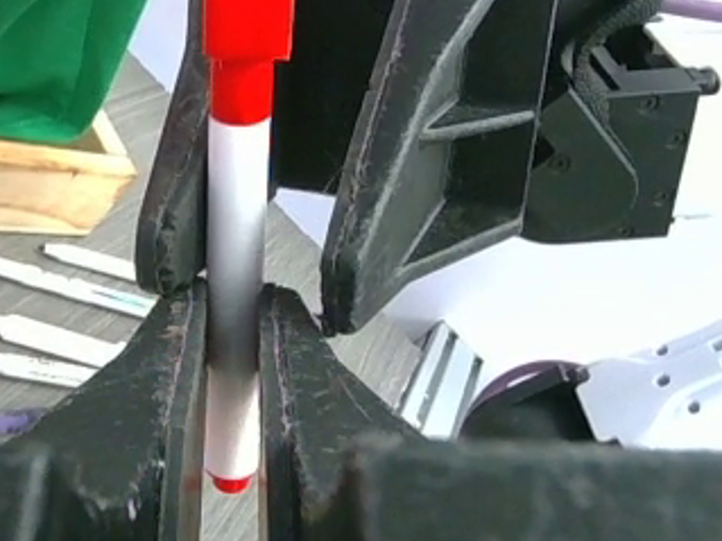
Q1. How far off is pixel (510, 50) from whoever took this picture in cm?
A1. 17.9 cm.

Q2. Pixel (385, 297) vs pixel (281, 254): is the first one nearer the camera?
A2. Yes.

Q3. So how far away from us is pixel (451, 164) in this picture in cm?
A3. 18.5 cm.

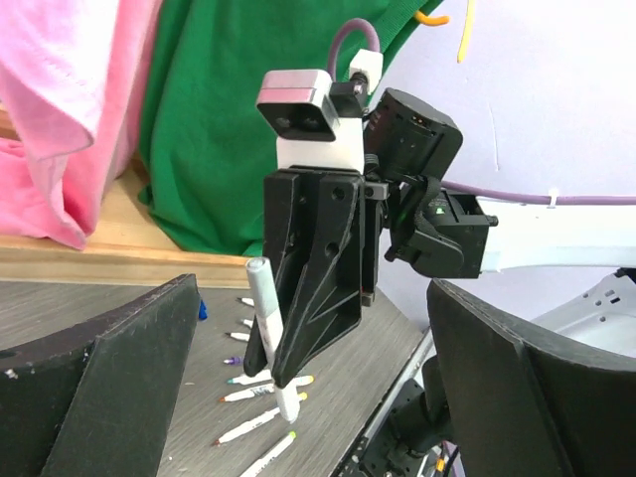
Q4. How far off is pixel (136, 342) from whoever took this picture in cm?
A4. 9.6 cm.

Q5. Pixel (353, 385) vs pixel (372, 86): is the first one nearer the camera?
A5. No.

Q6. So how far away from us is pixel (242, 292) in this picture in cm?
A6. 55.7 cm.

